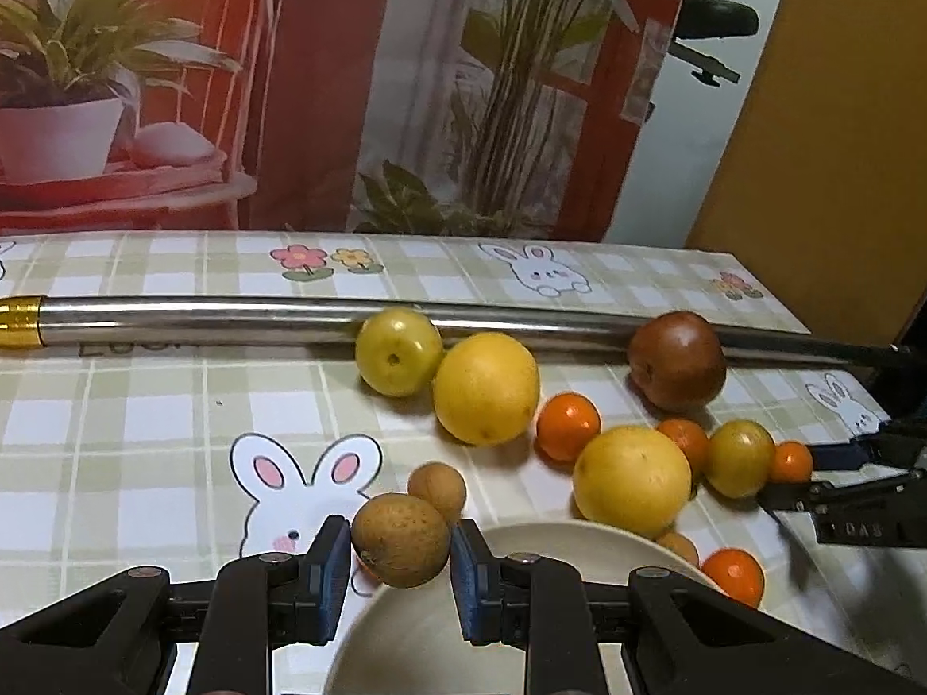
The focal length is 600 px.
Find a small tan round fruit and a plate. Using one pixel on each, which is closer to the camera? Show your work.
Small tan round fruit: at (397, 532), depth ≈ 14.8 cm
Plate: at (406, 650), depth ≈ 20.8 cm
Compare the depths: 14.8 < 20.8
Closer to the camera: small tan round fruit
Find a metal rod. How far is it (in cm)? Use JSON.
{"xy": [9, 321], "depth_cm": 28.4}
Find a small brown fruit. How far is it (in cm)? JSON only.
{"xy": [675, 353], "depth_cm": 33.7}
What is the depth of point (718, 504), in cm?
31.0
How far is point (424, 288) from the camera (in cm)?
42.3
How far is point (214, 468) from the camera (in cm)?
26.8
